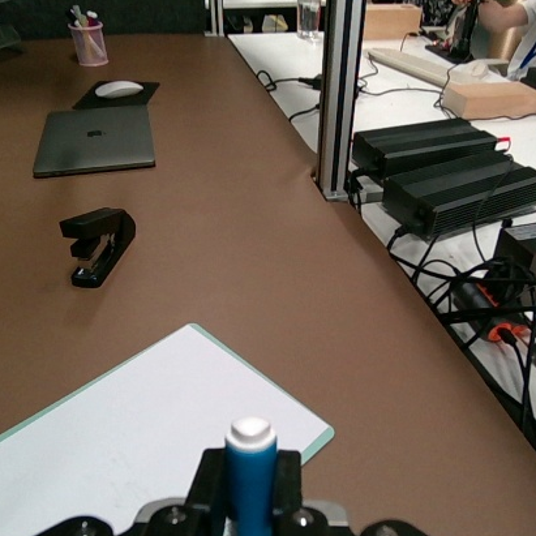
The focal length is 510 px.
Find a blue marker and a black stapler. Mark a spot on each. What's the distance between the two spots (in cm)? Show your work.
Blue marker: at (251, 440), depth ≈ 14.3 cm
Black stapler: at (103, 232), depth ≈ 65.1 cm
Difference across the image ≈ 26.0 cm
Depth difference = 65.1 - 14.3 = 50.8 cm
Total distance = sqrt(difference across the image^2 + depth difference^2) = sqrt(26.0^2 + 50.8^2) = 57.1 cm
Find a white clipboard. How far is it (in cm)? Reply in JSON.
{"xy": [118, 446], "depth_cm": 46.1}
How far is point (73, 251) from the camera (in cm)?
62.2
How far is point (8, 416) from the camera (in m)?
0.49
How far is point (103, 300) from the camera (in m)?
0.63
